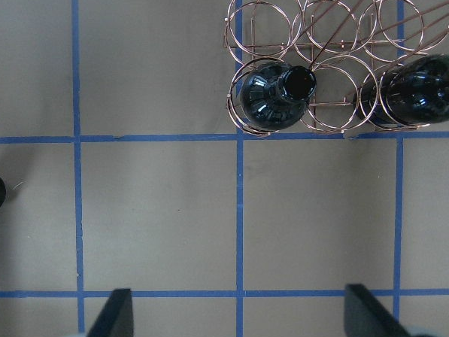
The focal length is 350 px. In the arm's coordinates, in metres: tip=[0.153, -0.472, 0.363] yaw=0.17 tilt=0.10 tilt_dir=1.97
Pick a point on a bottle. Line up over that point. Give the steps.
Bottle: at (277, 90)
Where the gripper would land: (225, 206)
Gap right in the image ≈ 0.041 m
Gap up in the image ≈ 0.120 m
Image right, in the arm's axes = (cos(yaw), sin(yaw)) = (cos(0.17), sin(0.17)) = (0.986, 0.169)
Image up, in the arm's axes = (-sin(yaw), cos(yaw)) = (-0.169, 0.986)
Move = gap right · image right + gap up · image up = 0.041 · (0.986, 0.169) + 0.120 · (-0.169, 0.986) = (0.020, 0.125) m
New position = tip + move = (0.153, -0.472) + (0.020, 0.125) = (0.173, -0.347) m
Distance to move = √(0.020² + 0.125²) = 0.127 m
Already lined up (within 0.02 m)? 0.127 ≥ 0.02, so no
